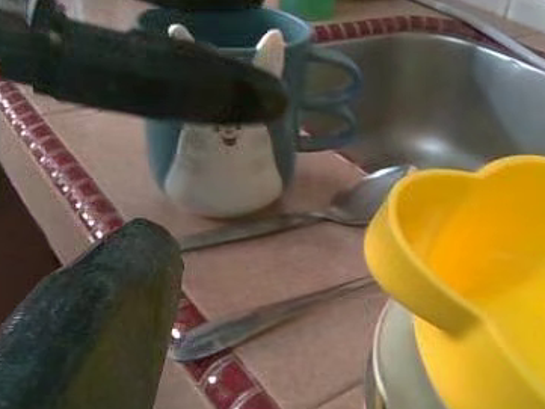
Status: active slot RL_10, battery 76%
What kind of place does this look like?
A tiled kitchen counter by a sink

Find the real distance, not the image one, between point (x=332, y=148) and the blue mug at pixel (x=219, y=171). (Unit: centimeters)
7.0 cm

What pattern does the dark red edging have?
A row of small shiny tiles

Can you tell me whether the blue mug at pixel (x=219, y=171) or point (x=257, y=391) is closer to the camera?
Point (x=257, y=391)

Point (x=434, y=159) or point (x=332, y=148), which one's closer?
Point (x=332, y=148)

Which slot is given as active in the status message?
RL_10

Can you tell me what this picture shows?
A dark gripper is near a blue mug with a white animal on it, with metal cutlery and a yellow scalloped container beside a sink.

